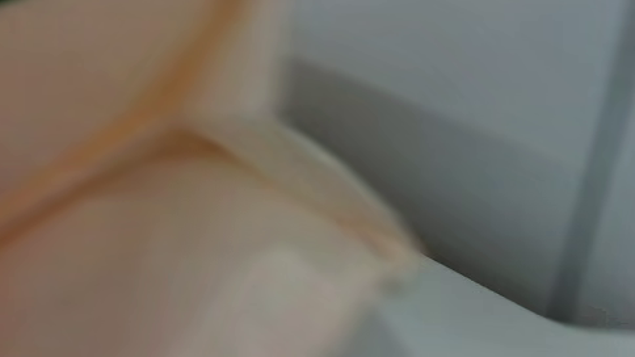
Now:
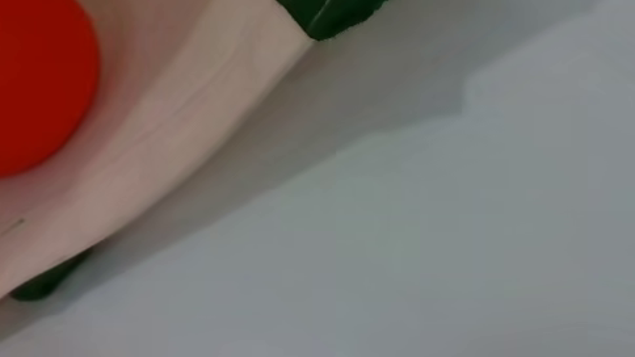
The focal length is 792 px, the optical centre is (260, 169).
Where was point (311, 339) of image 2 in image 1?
out of view
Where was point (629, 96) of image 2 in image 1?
out of view
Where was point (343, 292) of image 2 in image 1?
out of view
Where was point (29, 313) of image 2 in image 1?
out of view
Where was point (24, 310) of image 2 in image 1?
out of view
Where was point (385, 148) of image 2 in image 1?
out of view
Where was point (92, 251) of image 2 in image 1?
out of view
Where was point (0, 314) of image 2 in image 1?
out of view
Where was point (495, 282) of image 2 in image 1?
out of view
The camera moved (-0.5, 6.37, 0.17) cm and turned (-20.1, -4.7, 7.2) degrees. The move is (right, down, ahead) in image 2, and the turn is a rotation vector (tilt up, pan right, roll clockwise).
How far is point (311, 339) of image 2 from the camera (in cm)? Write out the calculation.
In image 1: out of view, so can't triangulate
Depth by eye ≈ 27.6 cm
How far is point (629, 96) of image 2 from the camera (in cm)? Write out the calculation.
In image 1: out of view, so can't triangulate
Depth by eye ≈ 28.6 cm
